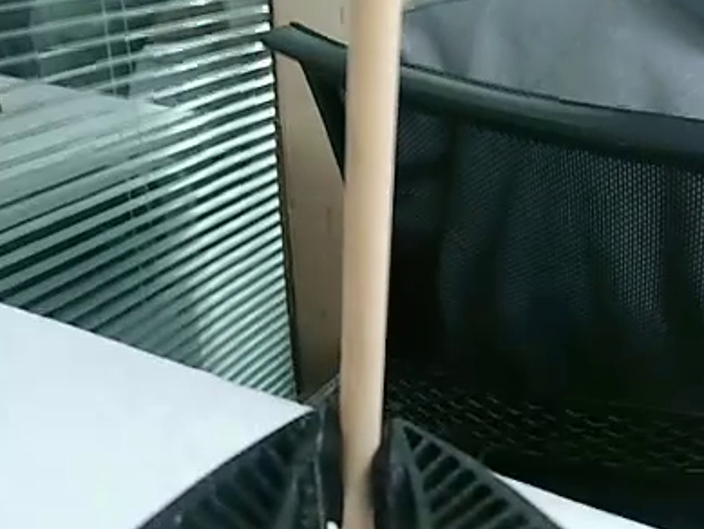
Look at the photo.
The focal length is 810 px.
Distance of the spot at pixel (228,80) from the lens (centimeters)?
108.9 cm
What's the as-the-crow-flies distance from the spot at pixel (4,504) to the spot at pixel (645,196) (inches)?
17.1 in
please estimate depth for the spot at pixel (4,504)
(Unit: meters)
0.421 m
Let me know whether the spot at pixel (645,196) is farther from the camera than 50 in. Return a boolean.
false
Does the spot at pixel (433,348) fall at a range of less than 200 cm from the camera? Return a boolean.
true
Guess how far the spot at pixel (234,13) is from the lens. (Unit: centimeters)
107.1 cm
